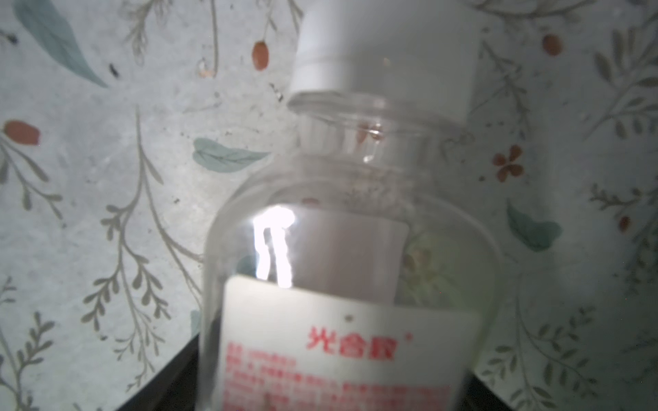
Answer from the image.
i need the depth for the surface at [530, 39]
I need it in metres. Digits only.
0.078

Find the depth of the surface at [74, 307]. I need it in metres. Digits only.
0.093

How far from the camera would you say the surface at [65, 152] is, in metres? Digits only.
0.080

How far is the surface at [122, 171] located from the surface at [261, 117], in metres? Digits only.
0.053

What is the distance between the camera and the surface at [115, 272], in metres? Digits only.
0.090

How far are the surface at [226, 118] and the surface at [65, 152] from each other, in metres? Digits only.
0.058

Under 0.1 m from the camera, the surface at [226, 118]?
Yes

